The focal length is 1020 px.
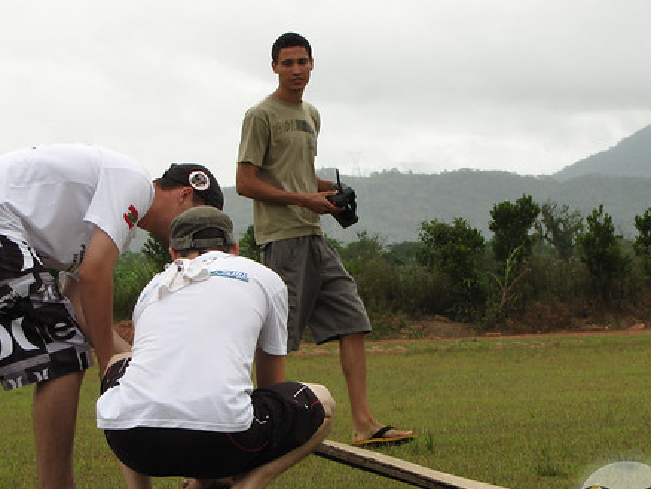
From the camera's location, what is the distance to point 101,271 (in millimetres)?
3843

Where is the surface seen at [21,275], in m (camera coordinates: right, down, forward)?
(-1.18, 0.12, 3.91)

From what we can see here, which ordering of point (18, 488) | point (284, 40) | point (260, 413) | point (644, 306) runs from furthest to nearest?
point (644, 306)
point (284, 40)
point (18, 488)
point (260, 413)

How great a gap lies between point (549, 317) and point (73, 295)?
49.5ft

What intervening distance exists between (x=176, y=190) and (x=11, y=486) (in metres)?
1.78

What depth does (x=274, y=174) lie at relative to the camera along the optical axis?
19.9ft

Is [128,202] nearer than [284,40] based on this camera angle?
Yes

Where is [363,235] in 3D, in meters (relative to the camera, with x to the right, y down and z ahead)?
(1.15, -0.27, 30.94)

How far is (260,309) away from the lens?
141 inches

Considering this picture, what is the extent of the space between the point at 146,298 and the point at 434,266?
16.9m

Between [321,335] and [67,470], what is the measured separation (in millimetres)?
2383

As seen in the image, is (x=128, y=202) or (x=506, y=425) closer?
(x=128, y=202)

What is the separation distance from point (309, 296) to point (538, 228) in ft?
52.5

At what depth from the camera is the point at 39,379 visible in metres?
3.90

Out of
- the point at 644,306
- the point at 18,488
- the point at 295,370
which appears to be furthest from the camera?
the point at 644,306

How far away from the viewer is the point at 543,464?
15.3 ft

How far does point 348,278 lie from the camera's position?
245 inches

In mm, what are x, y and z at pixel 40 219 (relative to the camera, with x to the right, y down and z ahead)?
(-1152, -102, 4088)

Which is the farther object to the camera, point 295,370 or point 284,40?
point 295,370

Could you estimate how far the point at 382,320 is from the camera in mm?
19387

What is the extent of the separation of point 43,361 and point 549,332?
50.4 ft

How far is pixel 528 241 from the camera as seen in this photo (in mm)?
19999

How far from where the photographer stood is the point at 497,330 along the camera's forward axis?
18.7 meters
